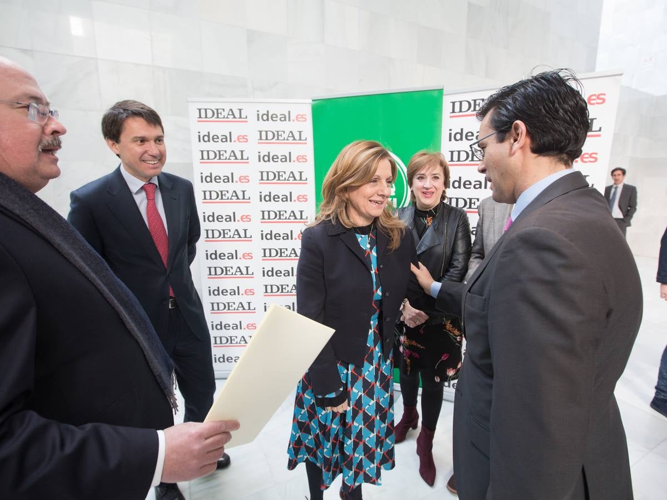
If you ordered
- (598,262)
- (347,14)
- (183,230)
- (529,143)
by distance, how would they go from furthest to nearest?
(347,14)
(183,230)
(529,143)
(598,262)

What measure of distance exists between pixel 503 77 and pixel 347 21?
3142 mm

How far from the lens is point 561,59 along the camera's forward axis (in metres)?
6.39

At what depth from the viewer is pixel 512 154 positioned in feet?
3.14

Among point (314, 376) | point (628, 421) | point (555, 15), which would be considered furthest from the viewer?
point (555, 15)

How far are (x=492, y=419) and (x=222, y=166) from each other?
8.88 feet

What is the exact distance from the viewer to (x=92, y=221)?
1770 mm

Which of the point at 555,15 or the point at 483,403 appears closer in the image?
the point at 483,403

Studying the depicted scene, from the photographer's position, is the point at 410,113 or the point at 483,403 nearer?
the point at 483,403

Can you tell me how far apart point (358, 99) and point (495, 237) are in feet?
5.05

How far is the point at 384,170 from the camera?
1529 millimetres

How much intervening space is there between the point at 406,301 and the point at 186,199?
1.49 m

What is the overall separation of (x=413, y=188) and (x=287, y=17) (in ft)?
9.90

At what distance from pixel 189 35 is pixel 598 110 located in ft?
12.2

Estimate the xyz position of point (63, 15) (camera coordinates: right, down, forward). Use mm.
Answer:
(-2433, -2116, 3078)

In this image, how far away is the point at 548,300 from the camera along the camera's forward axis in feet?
2.27

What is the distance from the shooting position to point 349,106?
2.76 m

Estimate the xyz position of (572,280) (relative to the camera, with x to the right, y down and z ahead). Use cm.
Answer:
(49, 6, 68)

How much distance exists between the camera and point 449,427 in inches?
99.3

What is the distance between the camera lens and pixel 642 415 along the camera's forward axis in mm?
2585

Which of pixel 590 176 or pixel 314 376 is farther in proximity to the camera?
pixel 590 176

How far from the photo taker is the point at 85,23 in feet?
10.3

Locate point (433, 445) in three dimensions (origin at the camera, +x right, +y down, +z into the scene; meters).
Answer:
(0.71, 1.38, 2.37)
